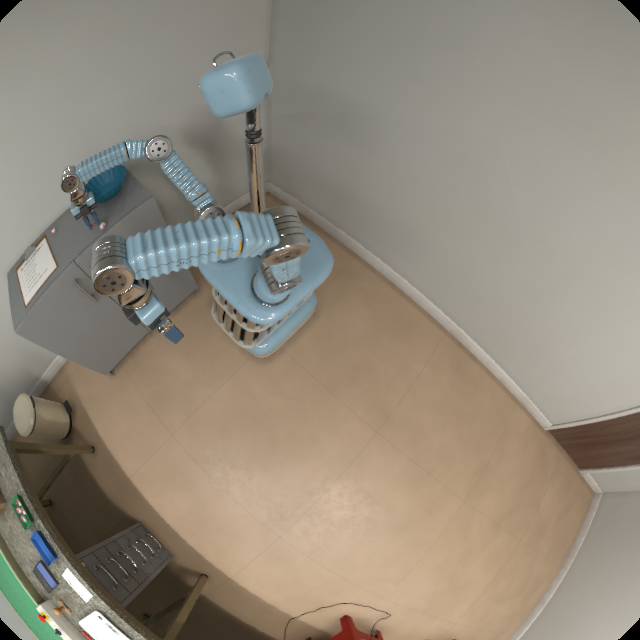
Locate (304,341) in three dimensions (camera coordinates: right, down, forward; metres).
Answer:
(-0.088, 0.122, 1.494)

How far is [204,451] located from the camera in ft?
3.882

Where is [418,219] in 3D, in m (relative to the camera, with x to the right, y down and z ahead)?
(0.513, -0.523, 1.240)

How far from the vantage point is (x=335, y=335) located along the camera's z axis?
1.531m

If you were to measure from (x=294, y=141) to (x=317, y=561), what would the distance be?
8.059ft

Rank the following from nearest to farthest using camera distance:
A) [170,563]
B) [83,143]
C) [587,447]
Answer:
[83,143] < [170,563] < [587,447]

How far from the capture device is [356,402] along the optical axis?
1.392 m

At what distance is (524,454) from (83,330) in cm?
278.0

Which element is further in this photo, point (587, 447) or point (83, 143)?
point (587, 447)

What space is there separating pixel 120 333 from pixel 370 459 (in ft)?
4.901

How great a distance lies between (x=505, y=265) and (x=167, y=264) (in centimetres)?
132.5

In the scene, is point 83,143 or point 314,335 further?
point 314,335

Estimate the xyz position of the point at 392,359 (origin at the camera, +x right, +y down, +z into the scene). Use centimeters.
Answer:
(43.1, 23.5, 151.5)

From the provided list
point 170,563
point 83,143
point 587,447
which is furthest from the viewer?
point 587,447

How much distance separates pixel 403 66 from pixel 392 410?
1.694 m

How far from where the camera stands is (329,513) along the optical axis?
113.2cm

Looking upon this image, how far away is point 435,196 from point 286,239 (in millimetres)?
968

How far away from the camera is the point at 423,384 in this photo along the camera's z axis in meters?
1.475

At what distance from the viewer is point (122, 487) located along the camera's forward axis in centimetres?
99.9

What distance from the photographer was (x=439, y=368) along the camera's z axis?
152.7cm

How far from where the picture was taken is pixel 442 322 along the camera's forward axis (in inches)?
64.11

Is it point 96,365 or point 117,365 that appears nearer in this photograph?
point 96,365

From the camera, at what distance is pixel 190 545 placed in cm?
94.2
